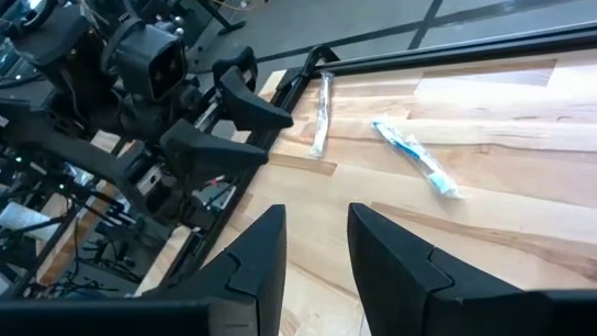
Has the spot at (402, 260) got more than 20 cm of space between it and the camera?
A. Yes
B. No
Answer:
B. No
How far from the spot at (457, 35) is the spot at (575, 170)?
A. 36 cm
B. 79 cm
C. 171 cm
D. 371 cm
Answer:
C. 171 cm
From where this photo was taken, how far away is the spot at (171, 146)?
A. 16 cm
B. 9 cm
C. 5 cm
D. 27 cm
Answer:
D. 27 cm
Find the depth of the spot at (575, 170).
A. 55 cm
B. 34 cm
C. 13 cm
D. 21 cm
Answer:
B. 34 cm
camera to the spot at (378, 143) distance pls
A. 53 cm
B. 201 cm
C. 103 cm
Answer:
A. 53 cm
